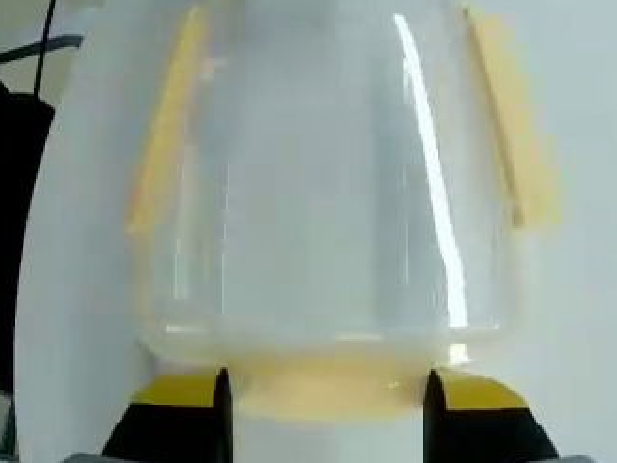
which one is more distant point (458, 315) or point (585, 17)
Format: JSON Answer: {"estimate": "point (585, 17)"}
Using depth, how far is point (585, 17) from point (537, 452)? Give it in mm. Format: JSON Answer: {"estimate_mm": 393}
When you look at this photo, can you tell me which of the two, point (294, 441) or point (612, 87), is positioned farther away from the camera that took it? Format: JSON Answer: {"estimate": "point (612, 87)"}
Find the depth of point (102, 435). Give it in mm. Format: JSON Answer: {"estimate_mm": 194}
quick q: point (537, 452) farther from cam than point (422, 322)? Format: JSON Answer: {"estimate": false}
